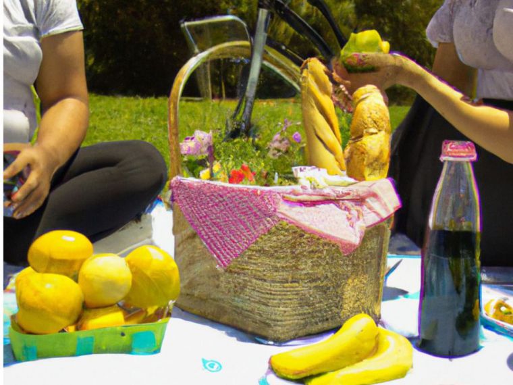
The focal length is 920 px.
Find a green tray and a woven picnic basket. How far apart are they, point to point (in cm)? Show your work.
Green tray: at (88, 342), depth ≈ 123.6 cm
Woven picnic basket: at (275, 264), depth ≈ 130.8 cm
Difference across the image ≈ 27.3 cm
Depth difference = 130.8 - 123.6 = 7.2 cm
Total distance = √(difference across the image² + depth difference²) = √(27.3² + 7.2²) = 28.2 cm
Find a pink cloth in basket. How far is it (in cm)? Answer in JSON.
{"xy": [276, 204], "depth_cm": 128.8}
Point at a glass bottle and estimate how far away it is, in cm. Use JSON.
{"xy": [451, 260], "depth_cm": 127.7}
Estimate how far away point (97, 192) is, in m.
1.656
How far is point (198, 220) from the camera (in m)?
1.374
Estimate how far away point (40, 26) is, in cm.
155.8
